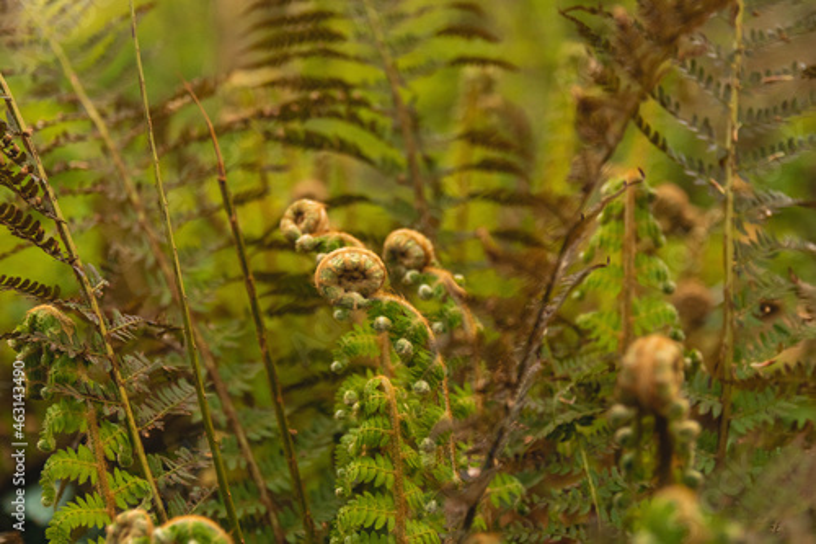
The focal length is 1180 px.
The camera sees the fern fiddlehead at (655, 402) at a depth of 16.6 inches.
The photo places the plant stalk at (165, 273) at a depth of 28.1 inches.
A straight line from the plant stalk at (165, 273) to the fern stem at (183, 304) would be 8.0 inches long.
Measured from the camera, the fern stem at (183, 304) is 20.4 inches away.
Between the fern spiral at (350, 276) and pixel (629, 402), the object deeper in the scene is the fern spiral at (350, 276).
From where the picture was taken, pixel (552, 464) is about 23.2 inches away.
